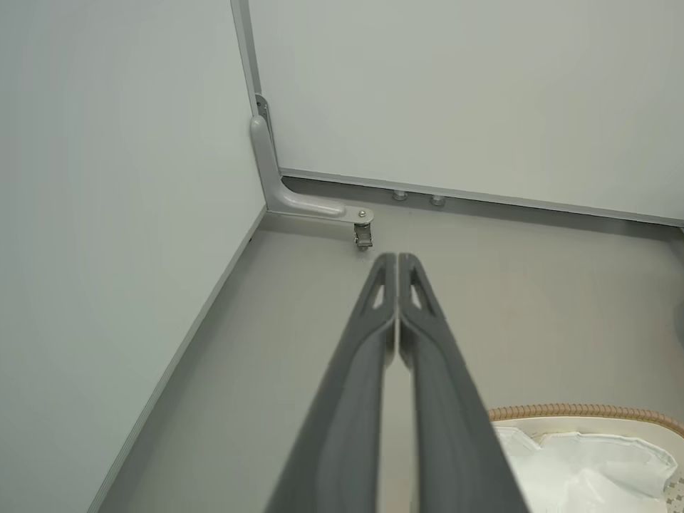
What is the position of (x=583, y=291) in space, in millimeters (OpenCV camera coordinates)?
(477, 70, 637)

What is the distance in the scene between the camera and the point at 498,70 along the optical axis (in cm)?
55.6

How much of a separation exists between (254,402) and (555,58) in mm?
718

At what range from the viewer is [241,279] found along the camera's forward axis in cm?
68.1

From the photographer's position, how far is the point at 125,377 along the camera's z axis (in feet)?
1.283

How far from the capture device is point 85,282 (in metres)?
0.324

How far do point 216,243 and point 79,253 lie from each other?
231 millimetres

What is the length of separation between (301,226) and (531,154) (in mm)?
501

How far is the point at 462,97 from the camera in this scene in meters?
0.601

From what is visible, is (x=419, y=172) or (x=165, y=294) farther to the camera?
(x=419, y=172)

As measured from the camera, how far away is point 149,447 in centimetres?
48.6

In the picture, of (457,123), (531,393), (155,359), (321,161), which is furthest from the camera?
(321,161)

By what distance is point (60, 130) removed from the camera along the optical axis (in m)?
0.277

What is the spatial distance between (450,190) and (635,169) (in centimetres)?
37.1

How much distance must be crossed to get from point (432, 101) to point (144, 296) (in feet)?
1.790

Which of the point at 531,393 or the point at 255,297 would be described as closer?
the point at 531,393

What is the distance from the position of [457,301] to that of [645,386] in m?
0.329

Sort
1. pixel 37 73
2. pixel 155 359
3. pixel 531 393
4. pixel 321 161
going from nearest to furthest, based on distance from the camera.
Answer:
1. pixel 37 73
2. pixel 155 359
3. pixel 531 393
4. pixel 321 161

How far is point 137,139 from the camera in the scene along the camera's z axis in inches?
13.94

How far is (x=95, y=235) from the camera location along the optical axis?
32.7 centimetres

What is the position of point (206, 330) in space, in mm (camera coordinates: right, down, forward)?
(-220, 122, 607)

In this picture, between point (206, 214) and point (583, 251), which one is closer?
point (206, 214)

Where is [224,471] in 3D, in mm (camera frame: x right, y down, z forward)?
(-148, 272, 463)
